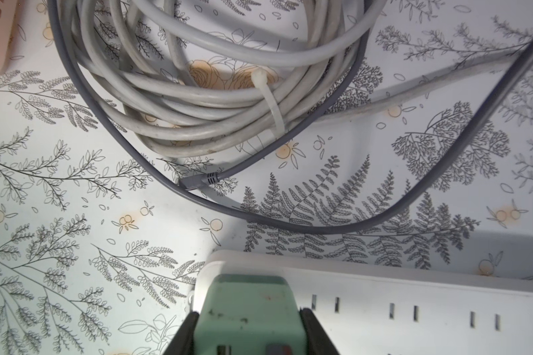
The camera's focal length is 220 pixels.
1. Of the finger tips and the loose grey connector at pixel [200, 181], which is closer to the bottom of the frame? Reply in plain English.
The finger tips are closer to the bottom edge than the loose grey connector at pixel [200, 181].
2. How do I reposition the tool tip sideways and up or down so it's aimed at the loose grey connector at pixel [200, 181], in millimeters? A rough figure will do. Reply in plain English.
33 millimeters to the left and 26 millimeters up.
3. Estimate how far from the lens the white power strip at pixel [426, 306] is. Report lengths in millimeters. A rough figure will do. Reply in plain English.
The camera is 118 millimeters from the white power strip at pixel [426, 306].
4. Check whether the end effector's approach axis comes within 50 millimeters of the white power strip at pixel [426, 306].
no
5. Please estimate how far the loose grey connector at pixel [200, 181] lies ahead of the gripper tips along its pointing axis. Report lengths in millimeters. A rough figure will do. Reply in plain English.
It's 82 millimeters.
